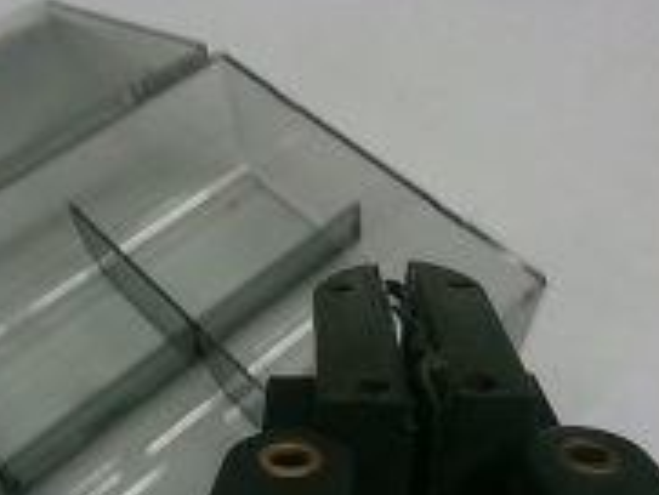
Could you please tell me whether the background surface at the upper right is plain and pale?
Yes, it is.
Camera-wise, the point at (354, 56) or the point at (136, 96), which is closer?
point at (136, 96)
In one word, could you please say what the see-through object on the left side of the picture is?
Box
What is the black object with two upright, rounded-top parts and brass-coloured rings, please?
It is the robot's or hand-held device's gripper.
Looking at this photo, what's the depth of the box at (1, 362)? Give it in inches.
8.9
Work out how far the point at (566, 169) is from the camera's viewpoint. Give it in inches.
10.7
